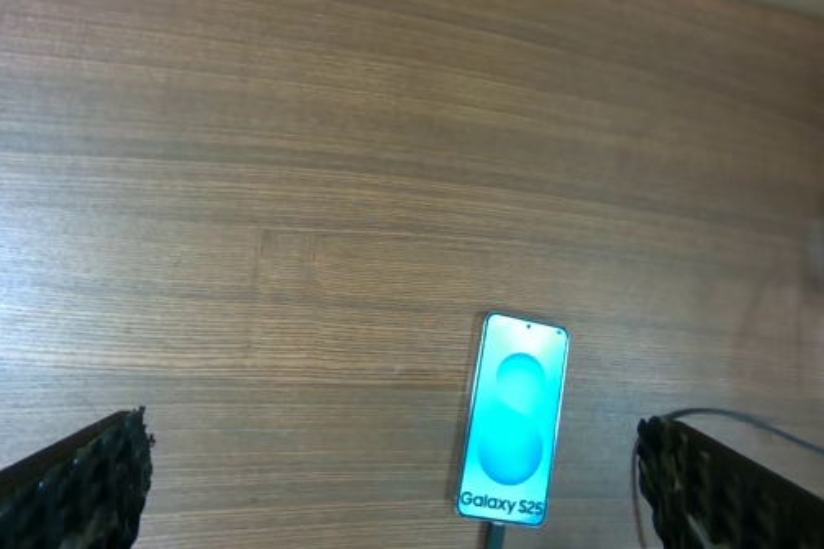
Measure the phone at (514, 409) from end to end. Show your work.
Real span ≈ 14.4 cm
Edge pixels: (499, 520), (527, 320)
Span in pixels = √((527 - 499)² + (520 - 320)²) = 202 px
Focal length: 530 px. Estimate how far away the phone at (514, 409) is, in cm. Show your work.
Distance from the camera = focal length · real span / span in pixels = 530 · 14.4 / 202 = 37.8 cm
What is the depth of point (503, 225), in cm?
42.4
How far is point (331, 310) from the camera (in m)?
0.377
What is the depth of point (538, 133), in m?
0.447
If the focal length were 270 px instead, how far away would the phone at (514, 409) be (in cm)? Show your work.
Distance from the camera = focal length · real span / span in pixels = 270 · 14.4 / 202 = 19.2 cm
